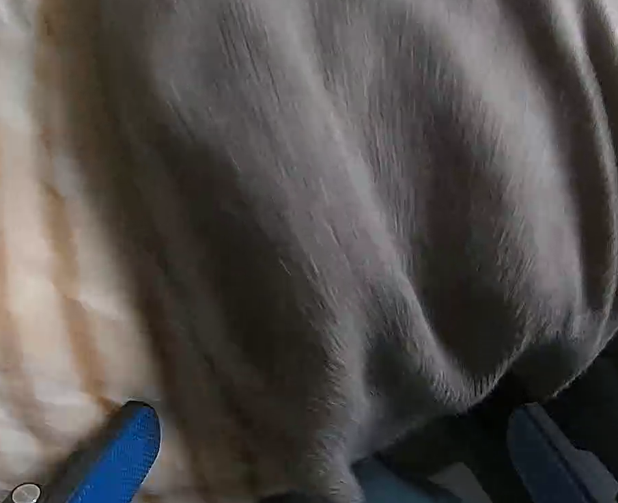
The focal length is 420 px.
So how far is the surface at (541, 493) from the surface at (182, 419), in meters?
0.107 meters

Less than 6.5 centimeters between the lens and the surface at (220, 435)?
No

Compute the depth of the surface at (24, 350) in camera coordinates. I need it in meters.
0.092 meters

